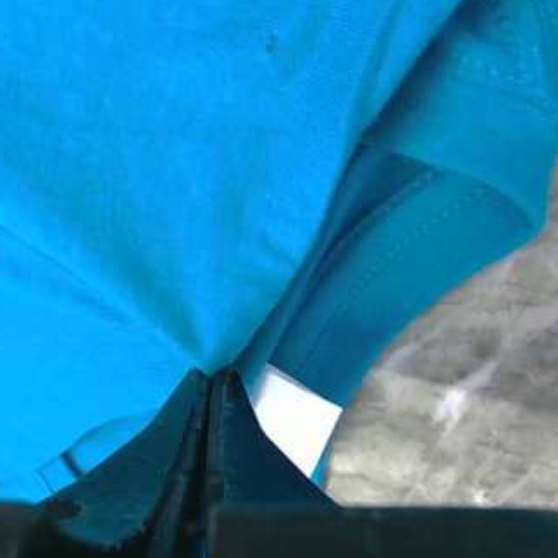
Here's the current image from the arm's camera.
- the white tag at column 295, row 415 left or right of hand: Right
